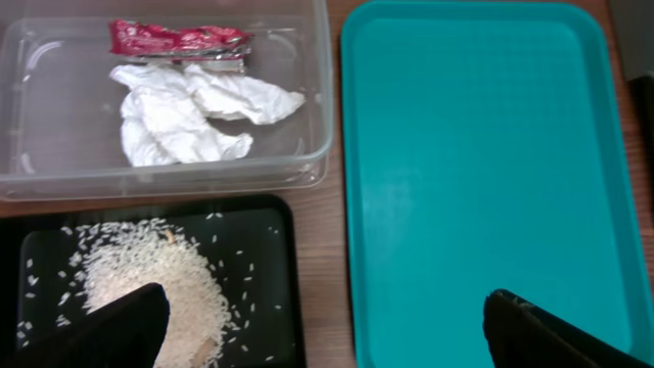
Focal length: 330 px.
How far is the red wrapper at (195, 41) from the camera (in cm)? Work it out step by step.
True size ~ 12.2 cm
Opposite edges: (112, 36), (245, 45)
Size in pixels = sqrt((245 - 112)**2 + (45 - 36)**2) = 133 px
Distance = focal length * true size / size in pixels = 330 * 12.2 / 133 = 30.3 cm
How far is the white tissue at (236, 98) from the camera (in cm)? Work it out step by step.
True size ~ 9.8 cm
Opposite edges: (187, 87), (293, 111)
Size in pixels = sqrt((293 - 187)**2 + (111 - 87)**2) = 109 px
Distance = focal length * true size / size in pixels = 330 * 9.8 / 109 = 29.7 cm
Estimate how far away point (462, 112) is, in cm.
36.6
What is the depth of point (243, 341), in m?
0.310
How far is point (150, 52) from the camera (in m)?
0.307
